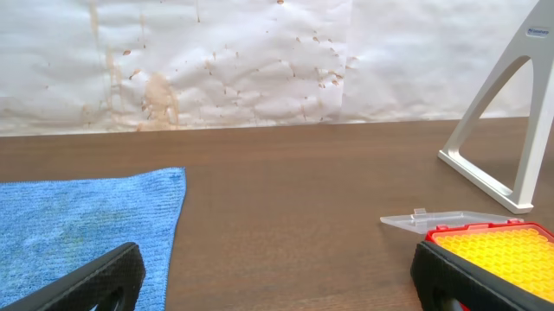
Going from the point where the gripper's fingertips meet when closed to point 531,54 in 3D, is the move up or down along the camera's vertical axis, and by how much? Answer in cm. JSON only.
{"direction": "up", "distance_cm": 16.4}

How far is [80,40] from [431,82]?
73.2 centimetres

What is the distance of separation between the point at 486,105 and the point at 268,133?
1.236 feet

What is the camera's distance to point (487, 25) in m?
0.61

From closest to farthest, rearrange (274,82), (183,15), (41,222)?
1. (41,222)
2. (183,15)
3. (274,82)

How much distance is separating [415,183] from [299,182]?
18.3 centimetres

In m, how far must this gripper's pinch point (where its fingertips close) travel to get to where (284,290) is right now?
0.20

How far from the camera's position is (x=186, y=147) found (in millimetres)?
532

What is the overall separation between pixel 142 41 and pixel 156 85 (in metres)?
0.08

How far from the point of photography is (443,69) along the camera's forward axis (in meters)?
0.64

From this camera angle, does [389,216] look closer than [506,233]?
No

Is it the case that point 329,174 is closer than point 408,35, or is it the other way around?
point 329,174

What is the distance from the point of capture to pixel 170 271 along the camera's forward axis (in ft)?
0.95

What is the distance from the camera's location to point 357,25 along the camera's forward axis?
0.57 metres

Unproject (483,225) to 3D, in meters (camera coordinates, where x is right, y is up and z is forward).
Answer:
(0.204, -0.067, 0.268)

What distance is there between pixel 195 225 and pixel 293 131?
0.32m

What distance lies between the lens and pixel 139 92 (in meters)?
0.56

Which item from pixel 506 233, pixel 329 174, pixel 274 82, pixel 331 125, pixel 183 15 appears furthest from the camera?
pixel 331 125

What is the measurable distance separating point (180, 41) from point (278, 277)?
0.46 meters

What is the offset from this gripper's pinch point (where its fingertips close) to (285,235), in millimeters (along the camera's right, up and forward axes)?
(16, -60, 243)

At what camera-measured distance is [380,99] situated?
25.36 inches

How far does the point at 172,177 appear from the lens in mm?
424

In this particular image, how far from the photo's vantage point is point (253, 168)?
18.44 inches

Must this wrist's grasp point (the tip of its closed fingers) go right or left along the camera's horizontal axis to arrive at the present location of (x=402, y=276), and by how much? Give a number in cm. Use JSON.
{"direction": "right", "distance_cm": 13.7}

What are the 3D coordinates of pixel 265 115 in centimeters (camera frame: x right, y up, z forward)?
(-1.3, 9.1, 62.0)

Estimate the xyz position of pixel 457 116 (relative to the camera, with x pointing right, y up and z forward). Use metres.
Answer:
(0.462, 0.101, 0.693)
